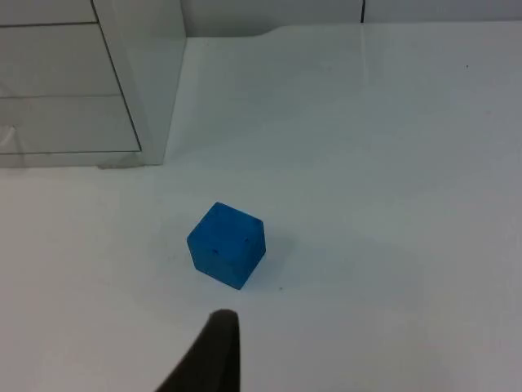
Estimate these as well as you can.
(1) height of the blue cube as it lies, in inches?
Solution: ~2.0 inches
